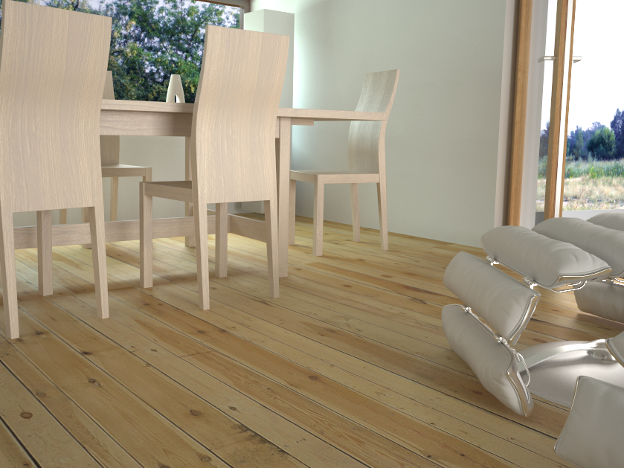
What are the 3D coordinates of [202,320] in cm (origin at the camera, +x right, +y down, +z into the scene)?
(-38, 30, 229)

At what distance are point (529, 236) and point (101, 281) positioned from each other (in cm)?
140

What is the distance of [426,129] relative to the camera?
4183 millimetres

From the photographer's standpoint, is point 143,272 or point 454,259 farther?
point 143,272

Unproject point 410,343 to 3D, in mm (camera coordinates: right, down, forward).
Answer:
(311, 343, 2095)

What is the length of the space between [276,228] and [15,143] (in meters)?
1.01

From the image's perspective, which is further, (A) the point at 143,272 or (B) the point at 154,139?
(B) the point at 154,139

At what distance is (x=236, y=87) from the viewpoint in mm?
2392

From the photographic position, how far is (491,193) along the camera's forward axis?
3840 millimetres

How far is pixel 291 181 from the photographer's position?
381 cm

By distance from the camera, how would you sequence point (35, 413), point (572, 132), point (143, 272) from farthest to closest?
1. point (572, 132)
2. point (143, 272)
3. point (35, 413)

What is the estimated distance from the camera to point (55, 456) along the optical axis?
51.9 inches

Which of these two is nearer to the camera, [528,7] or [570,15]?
[570,15]

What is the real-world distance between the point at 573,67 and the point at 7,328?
2092 centimetres

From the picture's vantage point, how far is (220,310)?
2.42 metres

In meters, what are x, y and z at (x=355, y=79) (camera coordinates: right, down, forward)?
(0.31, -1.10, 4.65)

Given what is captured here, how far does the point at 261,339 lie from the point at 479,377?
72 cm

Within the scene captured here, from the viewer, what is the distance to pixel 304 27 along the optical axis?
16.6 feet

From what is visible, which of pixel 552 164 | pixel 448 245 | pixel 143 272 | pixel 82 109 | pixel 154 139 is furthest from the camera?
pixel 154 139

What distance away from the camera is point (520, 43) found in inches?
145

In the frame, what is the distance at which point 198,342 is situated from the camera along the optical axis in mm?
2047

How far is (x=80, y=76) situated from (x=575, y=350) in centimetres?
170

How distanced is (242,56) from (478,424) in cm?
150
